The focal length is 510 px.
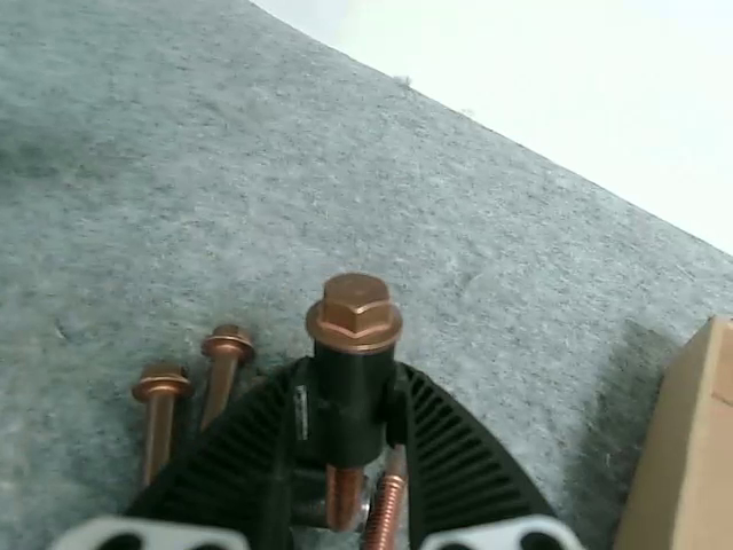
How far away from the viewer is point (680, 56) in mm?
345

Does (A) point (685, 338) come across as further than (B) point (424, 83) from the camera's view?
No

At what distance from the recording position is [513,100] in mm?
413

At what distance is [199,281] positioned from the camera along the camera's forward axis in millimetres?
229

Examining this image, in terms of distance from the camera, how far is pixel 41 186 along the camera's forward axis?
244 mm

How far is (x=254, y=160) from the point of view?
0.307 metres

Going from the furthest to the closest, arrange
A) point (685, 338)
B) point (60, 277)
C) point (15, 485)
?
point (685, 338) → point (60, 277) → point (15, 485)

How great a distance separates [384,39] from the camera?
44.0 centimetres

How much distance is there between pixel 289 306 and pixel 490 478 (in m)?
0.157

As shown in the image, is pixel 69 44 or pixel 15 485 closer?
pixel 15 485

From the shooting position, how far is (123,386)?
18.6 cm

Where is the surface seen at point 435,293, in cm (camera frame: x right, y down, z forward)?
(2.9, 1.0, 26.6)

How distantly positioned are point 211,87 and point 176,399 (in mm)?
248

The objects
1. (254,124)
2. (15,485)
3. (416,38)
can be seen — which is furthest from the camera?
(416,38)

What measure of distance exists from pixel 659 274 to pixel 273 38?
1.160 ft

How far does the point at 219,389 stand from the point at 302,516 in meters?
0.061

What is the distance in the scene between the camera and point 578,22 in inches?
14.38

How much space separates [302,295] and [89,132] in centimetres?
15.7

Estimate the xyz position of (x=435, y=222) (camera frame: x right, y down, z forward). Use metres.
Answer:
(0.034, -0.032, 0.311)

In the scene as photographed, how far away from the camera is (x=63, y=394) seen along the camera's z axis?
0.584ft

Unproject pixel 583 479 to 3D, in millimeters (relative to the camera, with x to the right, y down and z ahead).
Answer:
(82, 82, 210)

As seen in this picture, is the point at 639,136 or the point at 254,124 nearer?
the point at 254,124

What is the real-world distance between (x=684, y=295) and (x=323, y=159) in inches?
9.65
